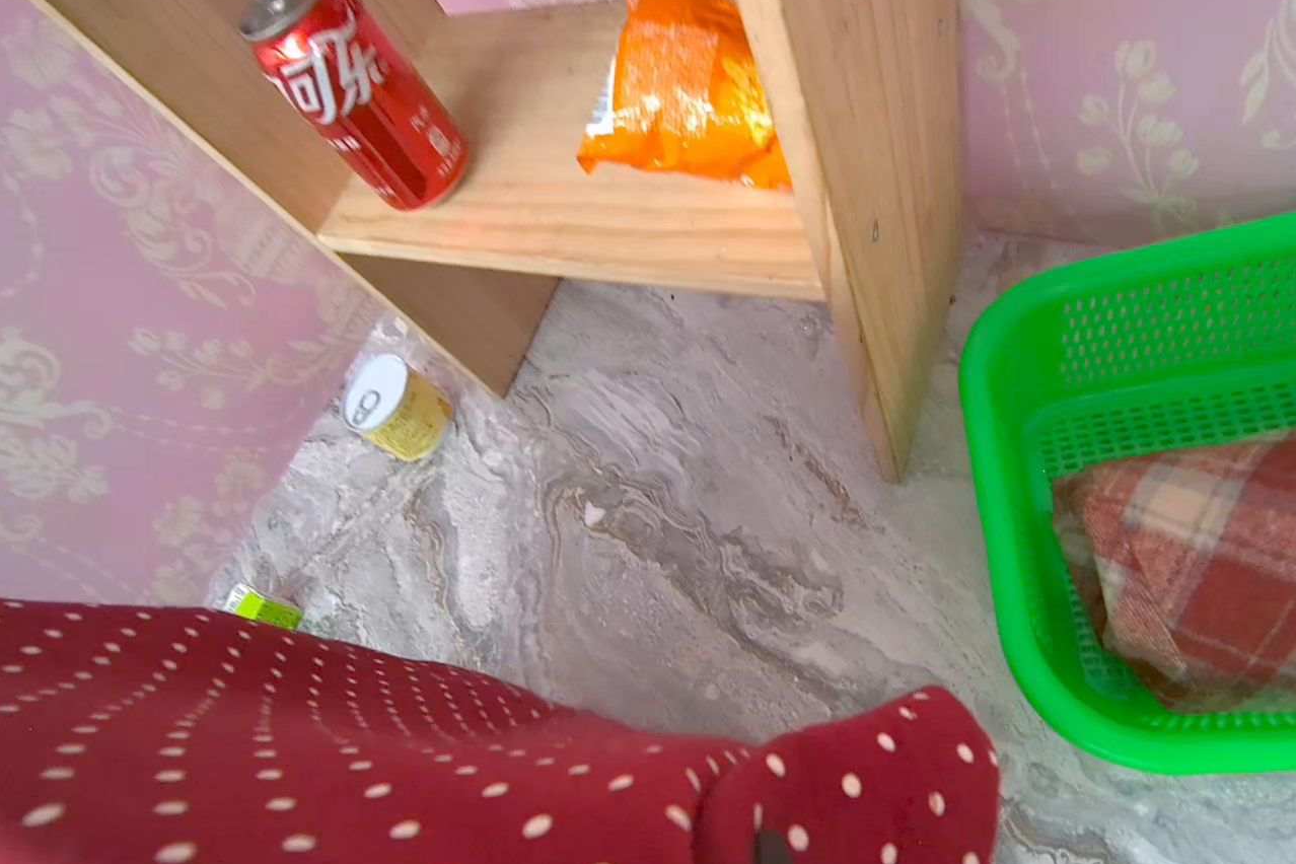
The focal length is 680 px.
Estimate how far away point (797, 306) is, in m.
0.59
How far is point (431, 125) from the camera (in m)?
0.42
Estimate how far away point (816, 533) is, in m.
0.51
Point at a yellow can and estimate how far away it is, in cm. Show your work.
Pixel: (393, 402)
Edges: (372, 442), (419, 374)
Apparent span = √((419 − 372)² + (442 − 374)²) = 83 px
Real span ≈ 7.1 cm
Depth = focal length × real span ÷ apparent span = 680 × 7.1 ÷ 83 = 58.2 cm
